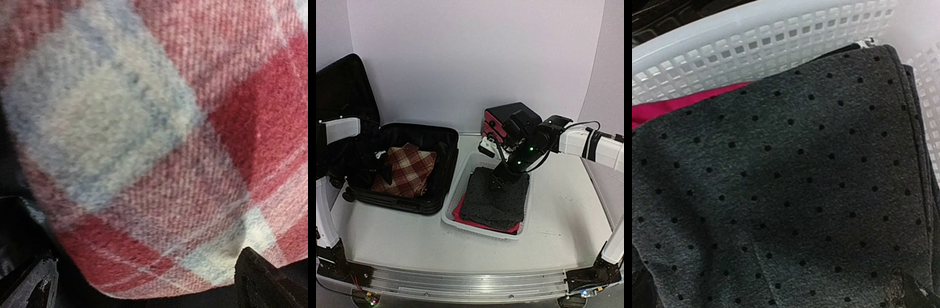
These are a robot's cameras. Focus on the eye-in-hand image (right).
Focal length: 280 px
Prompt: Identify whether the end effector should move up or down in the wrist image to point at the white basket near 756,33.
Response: up

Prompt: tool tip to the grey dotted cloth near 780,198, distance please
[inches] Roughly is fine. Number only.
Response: 4

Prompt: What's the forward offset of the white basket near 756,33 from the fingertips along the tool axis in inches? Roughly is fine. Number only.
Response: 5

